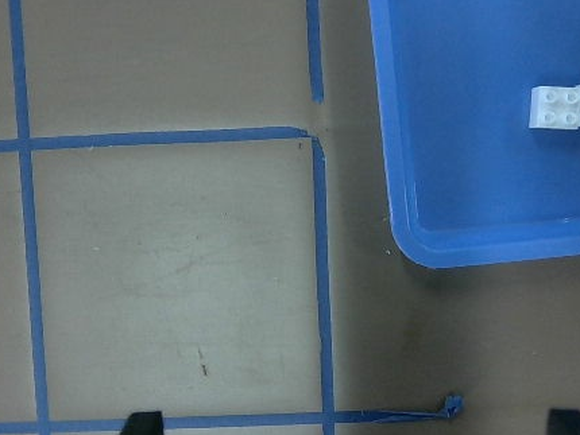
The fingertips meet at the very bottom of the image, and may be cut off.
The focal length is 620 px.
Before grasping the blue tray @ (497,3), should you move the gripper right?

Yep

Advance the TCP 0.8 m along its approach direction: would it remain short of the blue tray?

Nope

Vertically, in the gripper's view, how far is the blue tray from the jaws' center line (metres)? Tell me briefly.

Approximately 0.173 m up.

